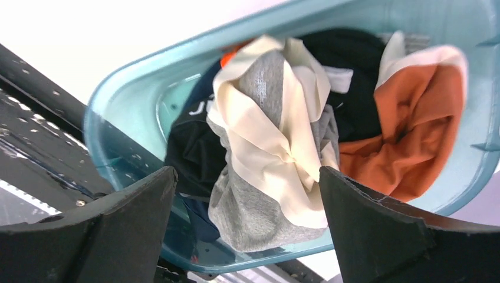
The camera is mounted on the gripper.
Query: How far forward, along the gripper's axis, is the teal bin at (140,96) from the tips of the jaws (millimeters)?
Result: 142 mm.
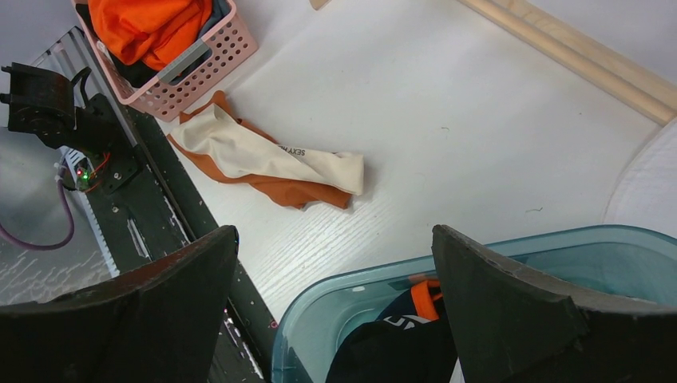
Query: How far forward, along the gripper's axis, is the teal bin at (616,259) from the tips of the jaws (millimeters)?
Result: 58 mm.
